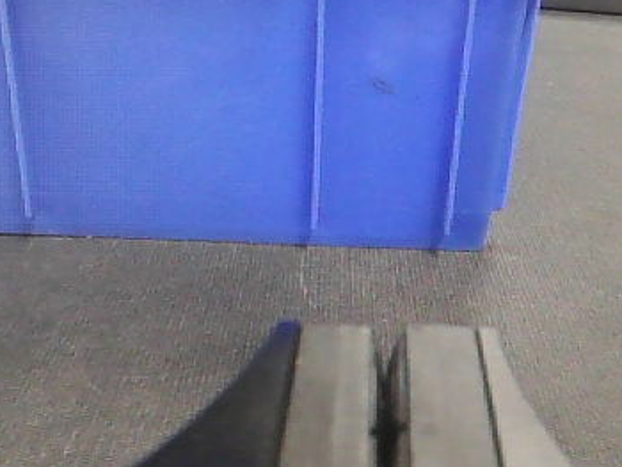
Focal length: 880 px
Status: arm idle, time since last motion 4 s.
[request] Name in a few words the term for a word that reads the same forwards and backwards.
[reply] A palindrome
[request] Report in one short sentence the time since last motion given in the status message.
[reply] The time since last motion is 4 s.
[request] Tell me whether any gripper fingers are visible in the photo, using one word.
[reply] Yes
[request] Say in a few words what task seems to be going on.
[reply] Gripper positioned near a plastic container
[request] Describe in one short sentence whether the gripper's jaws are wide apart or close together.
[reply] The gripper's jaws are close together.
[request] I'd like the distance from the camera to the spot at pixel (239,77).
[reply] Along the camera's viewing axis, the spot at pixel (239,77) is 40.1 cm out.
